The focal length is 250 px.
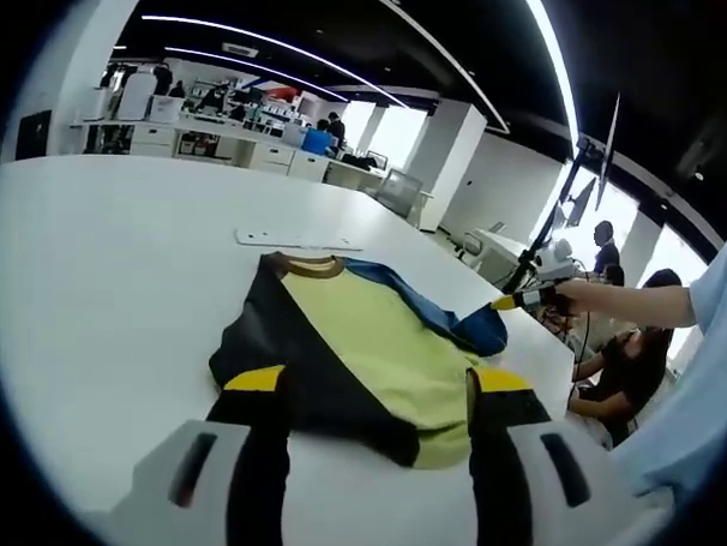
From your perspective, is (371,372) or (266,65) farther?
(266,65)

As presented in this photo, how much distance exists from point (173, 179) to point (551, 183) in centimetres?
525.2

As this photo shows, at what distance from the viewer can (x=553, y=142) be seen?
318.9 centimetres

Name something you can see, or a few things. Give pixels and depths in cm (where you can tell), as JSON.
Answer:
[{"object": "white table", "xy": [112, 258]}, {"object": "garment", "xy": [352, 347], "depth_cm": 29.7}]

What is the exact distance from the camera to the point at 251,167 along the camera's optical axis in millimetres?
1953

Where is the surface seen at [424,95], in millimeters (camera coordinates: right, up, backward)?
(1239, 3740, -4267)

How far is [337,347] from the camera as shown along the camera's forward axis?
0.942ft

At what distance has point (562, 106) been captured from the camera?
6.632ft

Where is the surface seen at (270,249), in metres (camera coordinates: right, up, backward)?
(-0.167, 0.042, -0.432)

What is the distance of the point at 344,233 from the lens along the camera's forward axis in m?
0.635

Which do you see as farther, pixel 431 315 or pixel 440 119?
pixel 440 119

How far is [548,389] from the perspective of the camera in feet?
1.161

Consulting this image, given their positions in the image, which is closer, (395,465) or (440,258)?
(395,465)

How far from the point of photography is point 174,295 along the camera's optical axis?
0.796 ft

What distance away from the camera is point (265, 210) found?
57.0 cm

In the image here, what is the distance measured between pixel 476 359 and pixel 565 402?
0.832ft

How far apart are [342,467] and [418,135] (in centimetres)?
595.2

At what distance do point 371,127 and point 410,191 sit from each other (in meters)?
4.025
